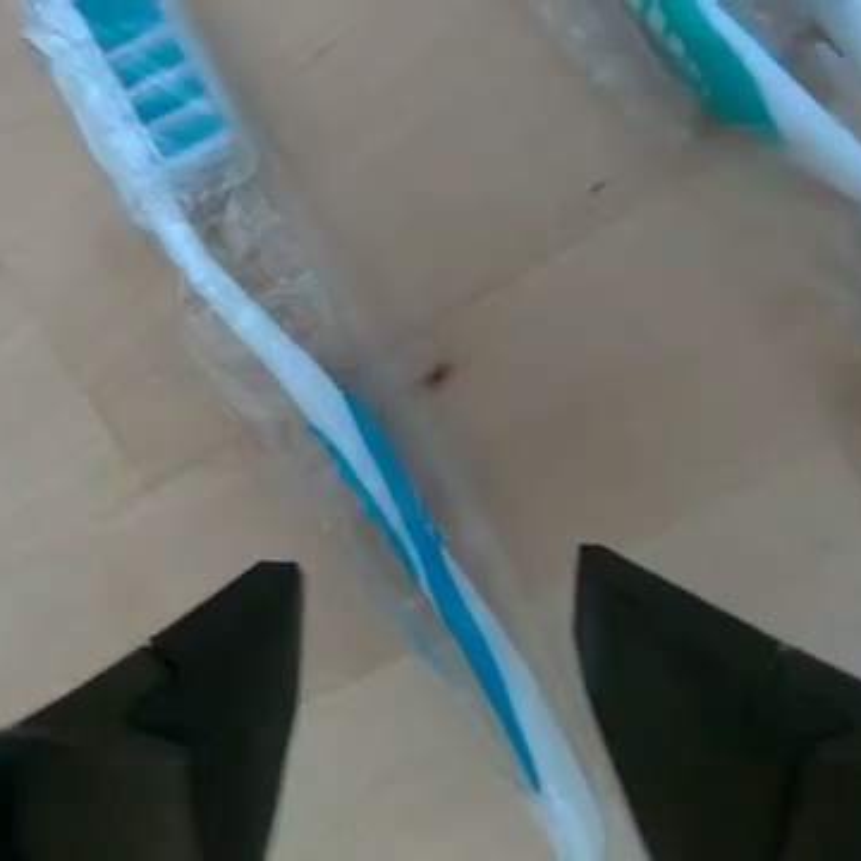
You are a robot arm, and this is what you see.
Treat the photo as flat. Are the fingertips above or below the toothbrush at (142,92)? The fingertips appear below the toothbrush at (142,92) in the photo.
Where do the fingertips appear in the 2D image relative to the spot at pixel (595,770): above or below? In the 2D image, the fingertips are above the spot at pixel (595,770).
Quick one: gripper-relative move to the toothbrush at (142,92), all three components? 1.6 in to the left, 2.5 in up and 0.7 in forward in the hand's frame.
